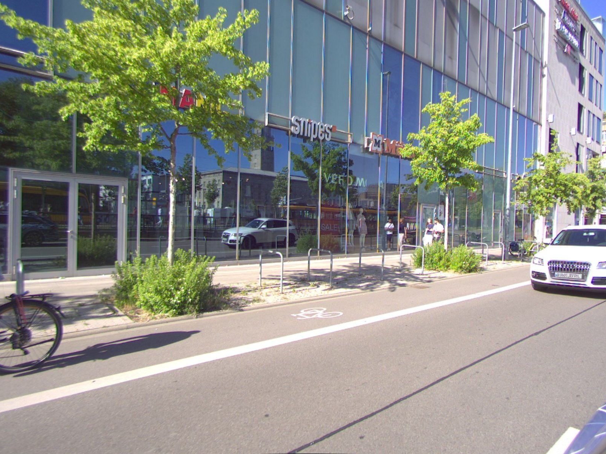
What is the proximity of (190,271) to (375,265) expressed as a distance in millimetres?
7749

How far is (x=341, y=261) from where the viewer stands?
43.9 ft

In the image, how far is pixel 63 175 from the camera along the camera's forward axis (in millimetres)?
8996

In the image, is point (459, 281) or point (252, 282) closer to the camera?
point (252, 282)

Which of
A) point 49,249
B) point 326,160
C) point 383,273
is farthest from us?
point 326,160

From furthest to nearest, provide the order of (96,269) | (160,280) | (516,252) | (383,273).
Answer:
(516,252)
(383,273)
(96,269)
(160,280)

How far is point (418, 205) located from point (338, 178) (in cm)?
410

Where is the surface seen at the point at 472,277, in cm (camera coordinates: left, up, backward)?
(-511, -147, -1124)

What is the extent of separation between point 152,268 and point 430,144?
9800 millimetres

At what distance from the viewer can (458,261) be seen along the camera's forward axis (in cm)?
1262

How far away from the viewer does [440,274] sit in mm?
11530

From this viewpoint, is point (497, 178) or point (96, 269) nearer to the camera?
point (96, 269)

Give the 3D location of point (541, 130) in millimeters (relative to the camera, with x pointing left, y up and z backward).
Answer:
(-18107, 7079, -28233)

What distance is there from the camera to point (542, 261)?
8.90 m

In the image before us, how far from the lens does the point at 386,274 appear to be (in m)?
11.0

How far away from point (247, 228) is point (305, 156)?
509cm

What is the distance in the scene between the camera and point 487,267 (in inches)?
532

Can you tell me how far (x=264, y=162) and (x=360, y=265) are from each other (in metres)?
4.64

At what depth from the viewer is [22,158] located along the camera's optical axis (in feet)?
27.8

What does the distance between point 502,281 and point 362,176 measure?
833 cm

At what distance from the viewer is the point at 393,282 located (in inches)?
389

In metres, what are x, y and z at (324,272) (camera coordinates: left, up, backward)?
(-0.65, -1.29, -11.12)

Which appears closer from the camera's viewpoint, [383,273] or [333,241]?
[383,273]
